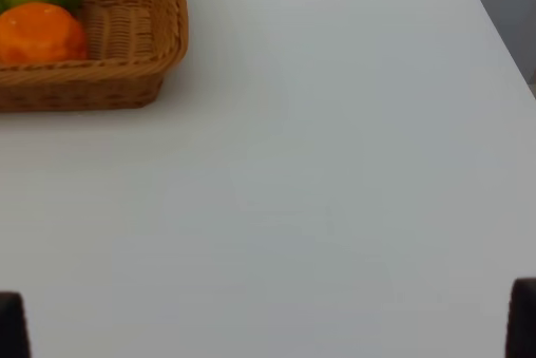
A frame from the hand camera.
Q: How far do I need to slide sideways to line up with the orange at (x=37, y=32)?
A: That's 16.7cm to the left.
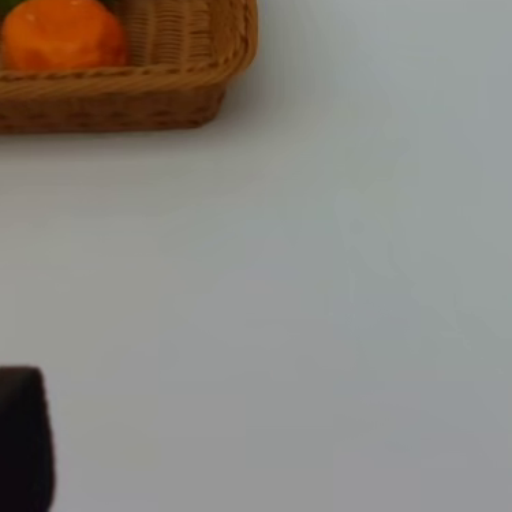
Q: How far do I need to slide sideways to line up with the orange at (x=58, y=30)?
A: That's 16.9cm to the left.
